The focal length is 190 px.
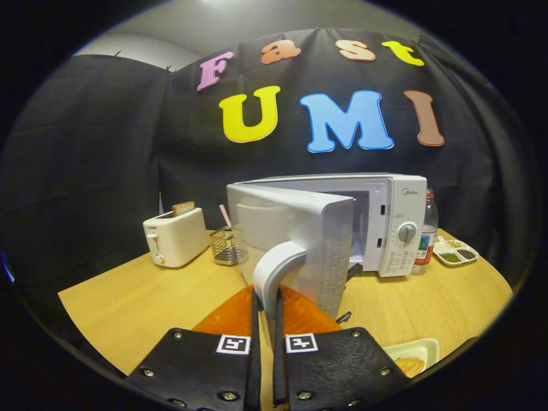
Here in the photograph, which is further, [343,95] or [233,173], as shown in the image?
[233,173]

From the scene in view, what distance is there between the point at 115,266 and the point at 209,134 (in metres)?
0.880

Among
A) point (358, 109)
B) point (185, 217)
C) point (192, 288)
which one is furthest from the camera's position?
point (358, 109)

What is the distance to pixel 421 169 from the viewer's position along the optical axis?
53.9 cm

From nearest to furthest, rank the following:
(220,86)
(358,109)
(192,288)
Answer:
(192,288) → (358,109) → (220,86)

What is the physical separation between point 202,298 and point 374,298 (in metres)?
0.351

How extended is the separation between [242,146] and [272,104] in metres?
0.247

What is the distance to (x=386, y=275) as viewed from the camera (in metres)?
0.314

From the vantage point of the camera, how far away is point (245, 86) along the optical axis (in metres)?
0.708

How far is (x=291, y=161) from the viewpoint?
0.714 meters

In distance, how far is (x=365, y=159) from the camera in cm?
61.5

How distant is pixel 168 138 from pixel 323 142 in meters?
0.819

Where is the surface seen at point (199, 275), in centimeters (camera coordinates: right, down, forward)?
(-19.2, 20.8, 42.4)

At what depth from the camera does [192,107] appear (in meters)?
0.808

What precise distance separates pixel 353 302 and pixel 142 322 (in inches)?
16.36

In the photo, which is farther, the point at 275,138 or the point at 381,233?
the point at 275,138

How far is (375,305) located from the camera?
10.19 inches

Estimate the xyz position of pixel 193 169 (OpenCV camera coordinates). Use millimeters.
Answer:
(-397, -208, 859)

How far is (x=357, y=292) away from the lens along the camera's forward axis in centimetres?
30.7

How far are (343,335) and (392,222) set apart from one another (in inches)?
11.51

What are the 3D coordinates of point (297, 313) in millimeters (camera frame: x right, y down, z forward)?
(15, 73, 92)

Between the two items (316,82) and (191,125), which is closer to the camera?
(316,82)

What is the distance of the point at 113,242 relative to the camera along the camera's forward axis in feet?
2.078
